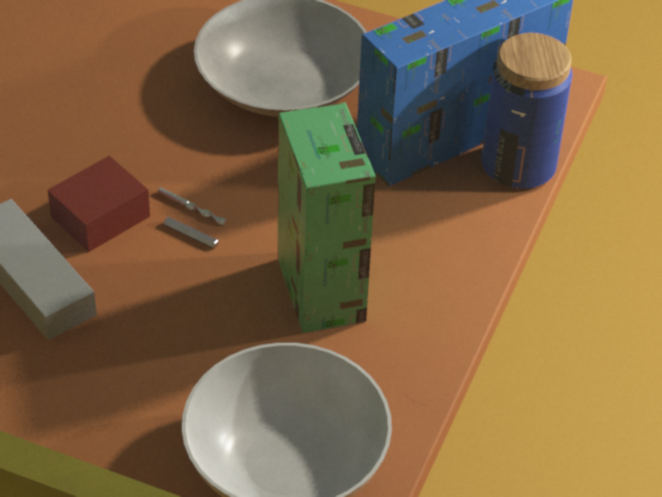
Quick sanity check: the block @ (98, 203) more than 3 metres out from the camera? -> nope
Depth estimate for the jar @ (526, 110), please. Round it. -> 1.6 metres
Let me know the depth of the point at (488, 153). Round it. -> 1.7 metres
